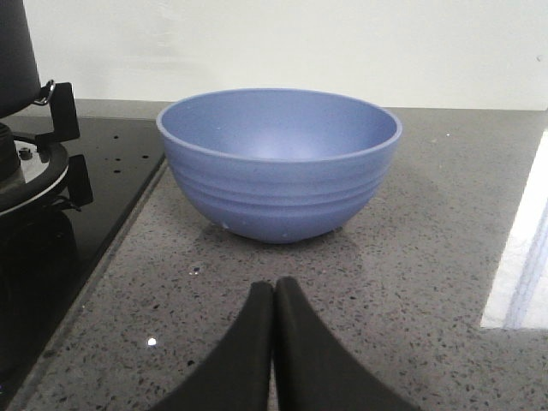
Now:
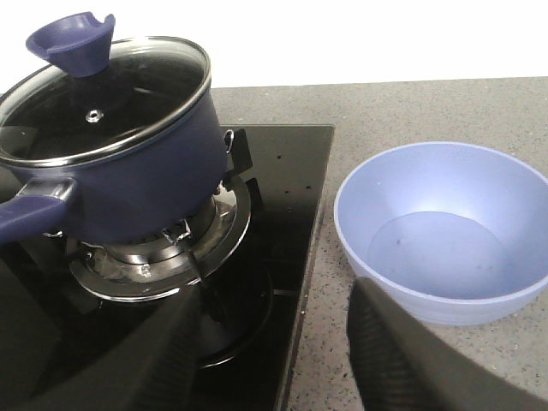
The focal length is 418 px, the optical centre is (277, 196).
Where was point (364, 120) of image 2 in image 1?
hidden
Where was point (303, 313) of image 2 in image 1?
[112, 255]
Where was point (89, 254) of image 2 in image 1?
out of view
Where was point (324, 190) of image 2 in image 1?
[163, 163]
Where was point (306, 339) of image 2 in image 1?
[110, 278]
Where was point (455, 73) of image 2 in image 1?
hidden
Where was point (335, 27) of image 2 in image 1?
[190, 44]
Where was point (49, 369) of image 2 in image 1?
out of view
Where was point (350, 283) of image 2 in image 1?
[180, 229]
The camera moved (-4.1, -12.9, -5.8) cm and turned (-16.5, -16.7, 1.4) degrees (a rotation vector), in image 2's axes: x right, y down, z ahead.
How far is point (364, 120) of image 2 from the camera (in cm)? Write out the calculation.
Match in image 1: hidden, so can't triangulate
Depth by eye ≈ 49.6 cm
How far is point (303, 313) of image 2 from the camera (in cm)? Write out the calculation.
Match in image 1: (112, 255)
Lens distortion: small
With the camera's turn undone = (112, 255) rotated by (16.5, 16.7, -1.4) degrees = (242, 135)
Disparity in y = 135 - 313 = -178 px
Pixels from centre = 135 - 196 = -61 px
Depth = (focal length × move down - pixels from centre × move ahead) / disparity = (418 × (-12.9) - (-61) × (-5.8)) / (-178) = (-5392.2 - 353.8) / (-178) = -5746 / (-178) = 32.3 cm
